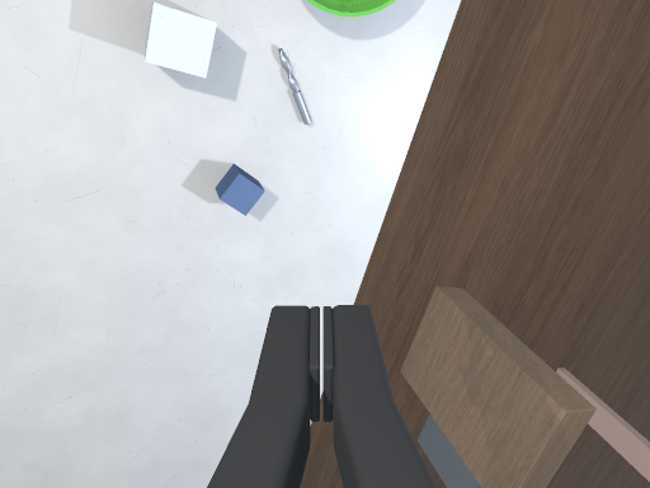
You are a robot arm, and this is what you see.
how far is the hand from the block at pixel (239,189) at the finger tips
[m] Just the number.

0.297

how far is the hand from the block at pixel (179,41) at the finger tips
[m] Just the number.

0.276

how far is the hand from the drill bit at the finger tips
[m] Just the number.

0.319

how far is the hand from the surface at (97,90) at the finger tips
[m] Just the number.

0.321

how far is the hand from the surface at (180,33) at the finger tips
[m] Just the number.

0.277

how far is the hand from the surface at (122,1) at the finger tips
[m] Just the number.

0.322

